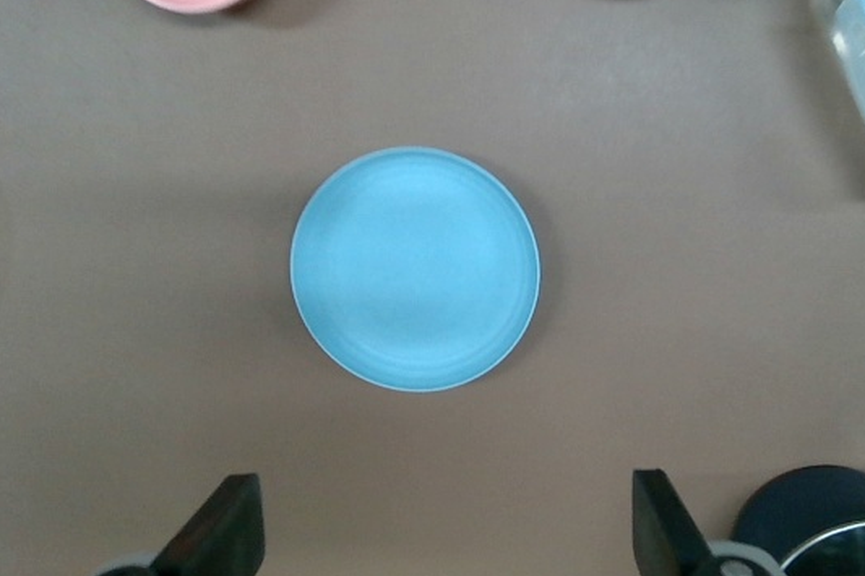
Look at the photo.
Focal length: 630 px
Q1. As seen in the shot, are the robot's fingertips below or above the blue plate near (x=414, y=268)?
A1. below

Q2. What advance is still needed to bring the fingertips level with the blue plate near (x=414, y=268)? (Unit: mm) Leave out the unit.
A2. 360

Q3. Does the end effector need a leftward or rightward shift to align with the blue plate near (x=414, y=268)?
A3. left

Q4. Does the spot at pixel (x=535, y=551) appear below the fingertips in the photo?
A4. yes

